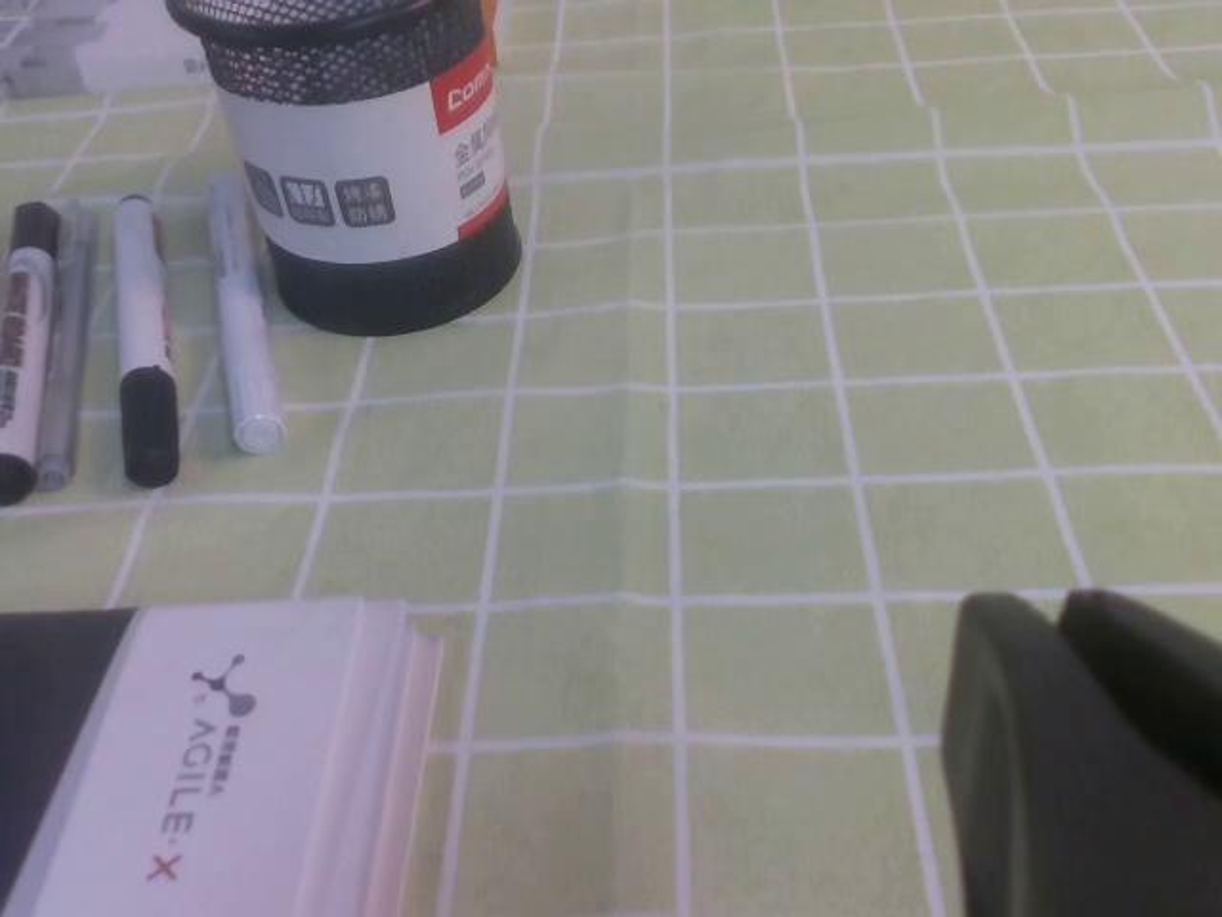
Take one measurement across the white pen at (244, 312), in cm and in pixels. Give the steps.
Real size ≈ 1.4 cm
Opposite edges: (217, 317), (263, 310)
Size in the image = √((263 - 217)² + (317 - 310)²) = 47 px
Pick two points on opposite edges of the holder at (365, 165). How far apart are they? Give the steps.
Real size ≈ 7.6 cm
Opposite edges: (246, 172), (501, 139)
Size in the image = √((501 - 246)² + (172 - 139)²) = 257 px
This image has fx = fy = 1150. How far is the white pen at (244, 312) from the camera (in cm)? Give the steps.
Distance = focal length · real size / size in the image = 1150 · 1.4 / 47 = 34.3 cm
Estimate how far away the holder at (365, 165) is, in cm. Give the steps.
Distance = focal length · real size / size in the image = 1150 · 7.6 / 257 = 34.0 cm
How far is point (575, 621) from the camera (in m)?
0.27
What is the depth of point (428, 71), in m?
0.31
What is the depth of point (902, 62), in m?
0.47
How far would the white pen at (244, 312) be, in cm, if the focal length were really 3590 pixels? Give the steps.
Distance = focal length · real size / size in the image = 3590 · 1.4 / 47 = 106.9 cm
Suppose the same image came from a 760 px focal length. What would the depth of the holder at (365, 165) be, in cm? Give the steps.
Distance = focal length · real size / size in the image = 760 · 7.6 / 257 = 22.5 cm
